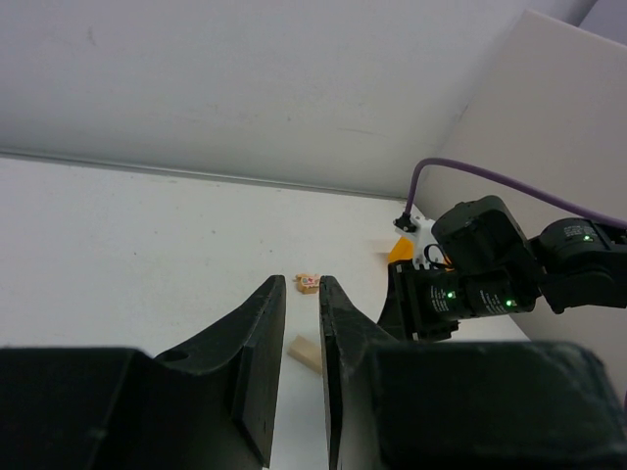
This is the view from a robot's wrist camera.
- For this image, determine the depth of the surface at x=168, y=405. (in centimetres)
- Approximately 4.6 cm.
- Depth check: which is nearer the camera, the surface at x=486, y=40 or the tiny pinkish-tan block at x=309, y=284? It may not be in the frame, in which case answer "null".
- The tiny pinkish-tan block at x=309, y=284.
